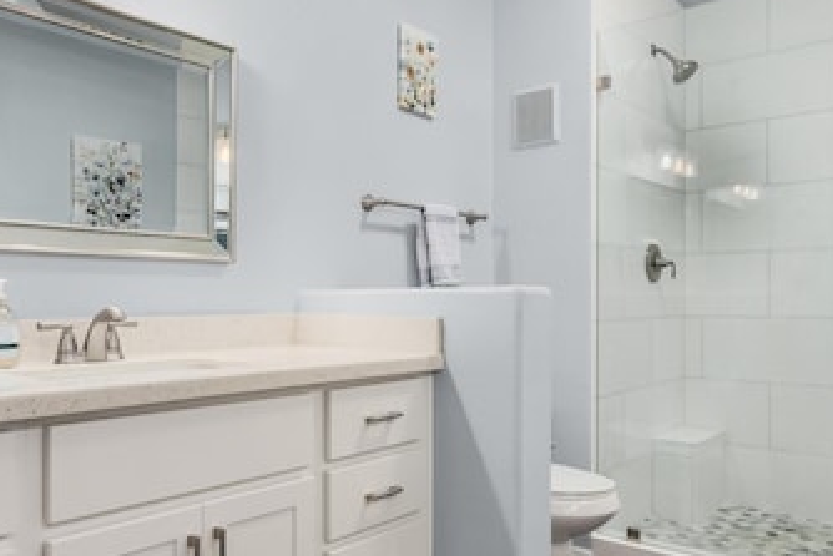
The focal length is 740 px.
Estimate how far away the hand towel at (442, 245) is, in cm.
265.4
